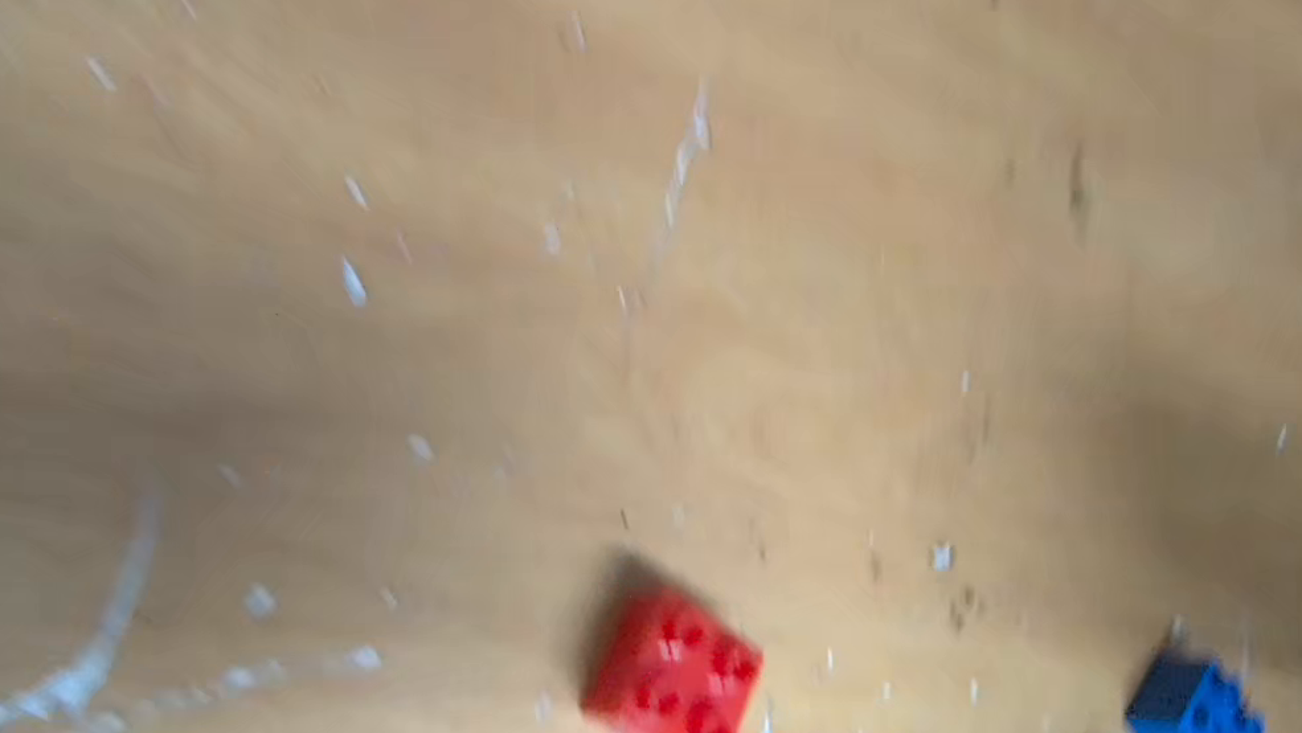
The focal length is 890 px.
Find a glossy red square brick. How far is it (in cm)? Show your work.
Position in the image: (671, 688)
Edge pixels: (610, 648), (746, 711)
Apparent span = √((746 − 610)² + (711 − 648)²) = 150 px
True span ≈ 3.6 cm
Distance from the camera = focal length × true span / apparent span = 890 × 3.6 / 150 = 21.4 cm
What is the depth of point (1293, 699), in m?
0.356
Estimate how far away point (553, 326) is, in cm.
23.1
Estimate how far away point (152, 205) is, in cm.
19.2
